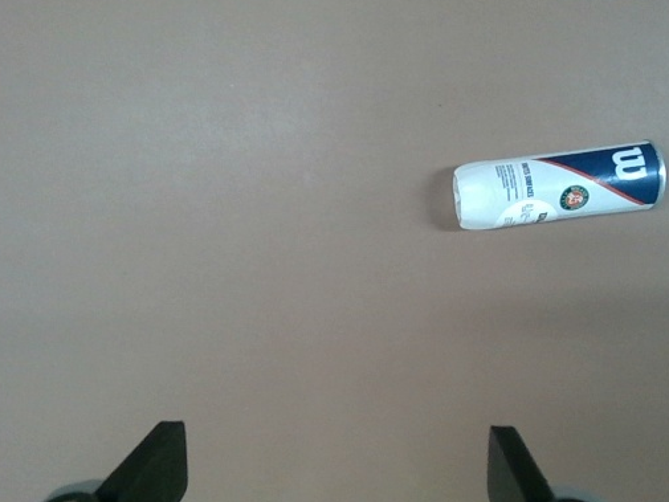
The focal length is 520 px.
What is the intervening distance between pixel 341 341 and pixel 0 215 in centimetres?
46.1

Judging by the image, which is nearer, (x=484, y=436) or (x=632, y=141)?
(x=632, y=141)

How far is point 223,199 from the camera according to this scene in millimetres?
641

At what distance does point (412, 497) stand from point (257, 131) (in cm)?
51.2

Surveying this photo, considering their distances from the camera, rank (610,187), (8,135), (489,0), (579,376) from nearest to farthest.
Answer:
1. (610,187)
2. (489,0)
3. (579,376)
4. (8,135)

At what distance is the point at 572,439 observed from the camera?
0.632 meters

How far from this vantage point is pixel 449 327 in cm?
63.0

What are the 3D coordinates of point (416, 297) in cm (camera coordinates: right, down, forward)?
(10.2, 5.7, 62.9)

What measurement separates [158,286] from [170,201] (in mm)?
110

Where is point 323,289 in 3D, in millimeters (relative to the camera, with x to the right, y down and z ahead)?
(-12, 48, 642)

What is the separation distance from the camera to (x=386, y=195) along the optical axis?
0.615 metres

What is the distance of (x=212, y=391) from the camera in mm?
682

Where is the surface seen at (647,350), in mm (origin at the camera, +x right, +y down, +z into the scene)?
(387, 123, 604)

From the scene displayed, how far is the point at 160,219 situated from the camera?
2.146ft

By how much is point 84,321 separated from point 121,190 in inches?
7.14

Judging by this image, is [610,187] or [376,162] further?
[376,162]

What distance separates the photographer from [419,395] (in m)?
0.648

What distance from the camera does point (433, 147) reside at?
0.600 meters

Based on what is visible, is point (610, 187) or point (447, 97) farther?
point (447, 97)

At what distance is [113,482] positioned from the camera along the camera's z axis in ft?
0.391

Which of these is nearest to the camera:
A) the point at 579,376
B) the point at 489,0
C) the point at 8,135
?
the point at 489,0

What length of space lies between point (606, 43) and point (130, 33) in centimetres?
54.9

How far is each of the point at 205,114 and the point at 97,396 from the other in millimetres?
401
